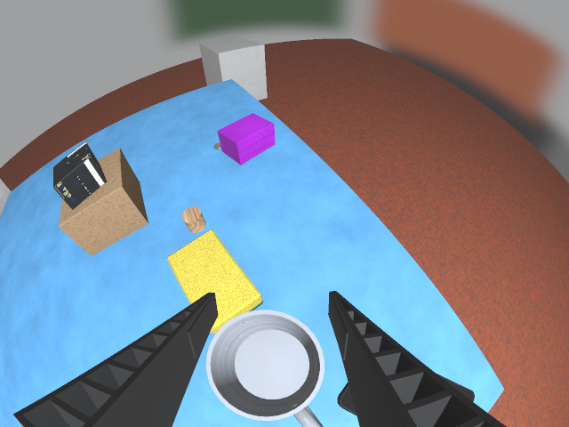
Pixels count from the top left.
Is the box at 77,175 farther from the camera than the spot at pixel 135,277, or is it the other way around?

The spot at pixel 135,277 is further.

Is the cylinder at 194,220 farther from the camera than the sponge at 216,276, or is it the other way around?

The cylinder is further.

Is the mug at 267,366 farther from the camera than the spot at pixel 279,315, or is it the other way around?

The mug at 267,366 is further.

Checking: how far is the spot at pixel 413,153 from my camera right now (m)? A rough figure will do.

The spot at pixel 413,153 sits about 1.67 metres away.

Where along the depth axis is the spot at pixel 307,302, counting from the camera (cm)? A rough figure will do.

Roughly 23 centimetres from the viewpoint.

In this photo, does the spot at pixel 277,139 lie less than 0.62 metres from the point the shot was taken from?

yes

